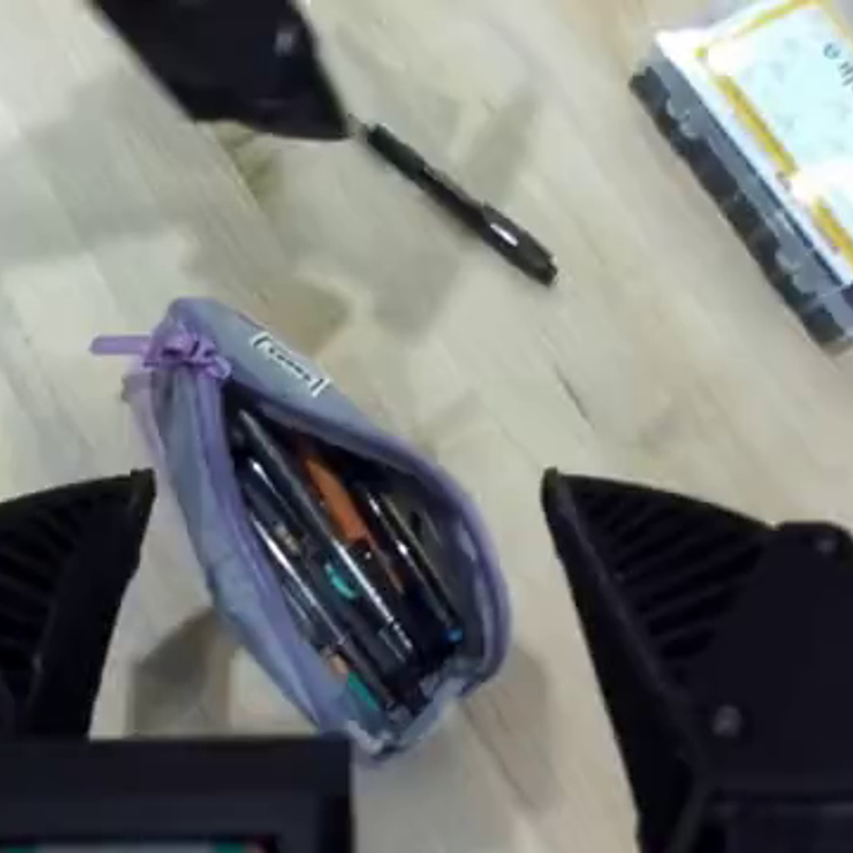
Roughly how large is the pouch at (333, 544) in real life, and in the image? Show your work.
Actual size ≈ 20.5 cm
Opposite edges: (154, 329), (459, 695)
Size in pixels = √((459 - 154)² + (695 - 329)²) = 476 px
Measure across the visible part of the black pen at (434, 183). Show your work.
Actual size ≈ 13.3 cm
Opposite edges: (360, 128), (555, 274)
Size in pixels = √((555 - 360)² + (274 - 128)²) = 244 px
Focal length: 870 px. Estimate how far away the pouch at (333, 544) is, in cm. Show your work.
Distance = focal length · actual size / size in pixels = 870 · 20.5 / 476 = 37.5 cm
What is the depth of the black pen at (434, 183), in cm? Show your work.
Distance = focal length · actual size / size in pixels = 870 · 13.3 / 244 = 47.4 cm
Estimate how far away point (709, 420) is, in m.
0.46
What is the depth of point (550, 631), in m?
0.42
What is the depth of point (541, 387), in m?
0.45
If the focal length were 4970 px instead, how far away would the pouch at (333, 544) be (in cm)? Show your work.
Distance = focal length · actual size / size in pixels = 4970 · 20.5 / 476 = 214.0 cm
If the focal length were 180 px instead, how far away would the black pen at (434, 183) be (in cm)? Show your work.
Distance = focal length · actual size / size in pixels = 180 · 13.3 / 244 = 9.8 cm
